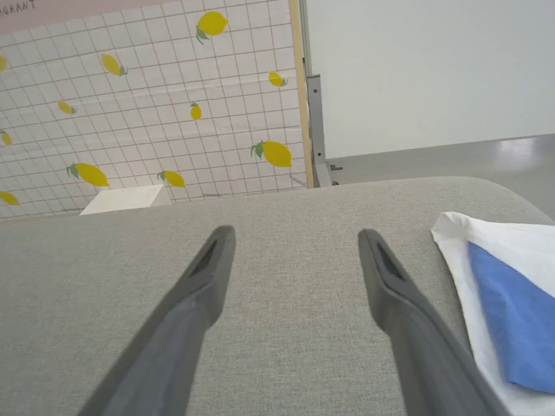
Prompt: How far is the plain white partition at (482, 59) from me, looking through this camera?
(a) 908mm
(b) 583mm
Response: a

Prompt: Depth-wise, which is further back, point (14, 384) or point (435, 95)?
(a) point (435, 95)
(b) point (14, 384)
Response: a

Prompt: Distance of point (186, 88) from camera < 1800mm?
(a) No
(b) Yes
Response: b

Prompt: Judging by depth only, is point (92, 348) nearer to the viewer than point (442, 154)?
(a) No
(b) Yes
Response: b

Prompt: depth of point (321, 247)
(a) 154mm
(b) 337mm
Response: b

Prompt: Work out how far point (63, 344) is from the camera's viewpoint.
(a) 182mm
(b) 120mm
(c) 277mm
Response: c

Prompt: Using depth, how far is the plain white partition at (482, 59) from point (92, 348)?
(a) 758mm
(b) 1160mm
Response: b

